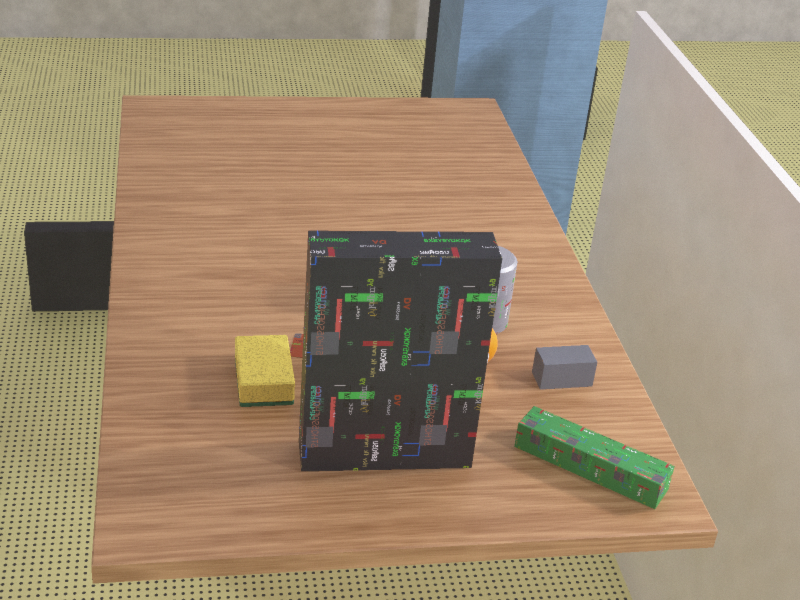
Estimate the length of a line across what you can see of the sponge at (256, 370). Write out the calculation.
Actual span ≈ 7.0 cm
Edge pixels: (236, 371), (292, 369)
Span in the image = √((292 - 236)² + (371 - 369)²) = 56 px
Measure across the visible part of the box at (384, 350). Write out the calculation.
Actual span ≈ 20.9 cm
Edge pixels: (303, 347), (487, 356)
Span in the image = √((487 - 303)² + (356 - 347)²) = 184 px
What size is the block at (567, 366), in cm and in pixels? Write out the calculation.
Actual span ≈ 8.4 cm
Edge pixels: (532, 368), (596, 365)
Span in the image = √((596 - 532)² + (368 - 365)²) = 64 px
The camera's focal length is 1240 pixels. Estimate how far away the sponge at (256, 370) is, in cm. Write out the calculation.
Distance = focal length × actual span / span in the image = 1240 × 7.0 / 56 = 155.0 cm
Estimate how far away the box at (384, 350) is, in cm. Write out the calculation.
Distance = focal length × actual span / span in the image = 1240 × 20.9 / 184 = 140.8 cm
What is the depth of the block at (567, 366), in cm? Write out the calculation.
Distance = focal length × actual span / span in the image = 1240 × 8.4 / 64 = 162.8 cm
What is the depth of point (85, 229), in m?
3.00
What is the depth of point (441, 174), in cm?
212.9
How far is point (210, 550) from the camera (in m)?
1.35
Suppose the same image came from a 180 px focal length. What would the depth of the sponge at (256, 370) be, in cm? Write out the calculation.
Distance = focal length × actual span / span in the image = 180 × 7.0 / 56 = 22.5 cm
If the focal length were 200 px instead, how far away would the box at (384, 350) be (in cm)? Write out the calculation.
Distance = focal length × actual span / span in the image = 200 × 20.9 / 184 = 22.7 cm
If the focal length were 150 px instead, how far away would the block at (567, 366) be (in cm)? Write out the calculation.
Distance = focal length × actual span / span in the image = 150 × 8.4 / 64 = 19.7 cm
